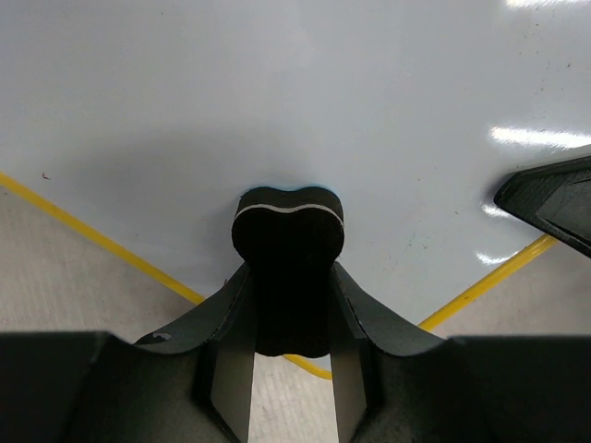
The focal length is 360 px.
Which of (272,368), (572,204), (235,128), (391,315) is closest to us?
(391,315)

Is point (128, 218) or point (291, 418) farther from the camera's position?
point (291, 418)

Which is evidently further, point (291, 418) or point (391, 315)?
point (291, 418)

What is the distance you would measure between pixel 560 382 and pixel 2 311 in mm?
213

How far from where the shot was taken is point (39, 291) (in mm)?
172

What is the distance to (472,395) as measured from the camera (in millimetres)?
32

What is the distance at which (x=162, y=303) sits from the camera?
18.6 cm

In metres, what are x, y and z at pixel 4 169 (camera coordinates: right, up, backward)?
(-0.136, 0.027, -0.166)

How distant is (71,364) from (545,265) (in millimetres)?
309

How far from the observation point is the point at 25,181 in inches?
6.56

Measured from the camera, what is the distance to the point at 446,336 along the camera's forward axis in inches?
9.32

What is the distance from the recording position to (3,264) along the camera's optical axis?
0.169m

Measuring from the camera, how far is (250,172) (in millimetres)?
169

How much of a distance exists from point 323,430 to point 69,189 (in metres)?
0.187

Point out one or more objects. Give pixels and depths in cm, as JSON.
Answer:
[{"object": "black eraser", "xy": [287, 231], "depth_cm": 13.0}]

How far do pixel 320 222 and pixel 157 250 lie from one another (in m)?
0.094

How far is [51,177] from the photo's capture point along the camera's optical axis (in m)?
0.167

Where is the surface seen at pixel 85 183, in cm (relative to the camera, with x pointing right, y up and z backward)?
(-9.9, 2.1, -16.8)
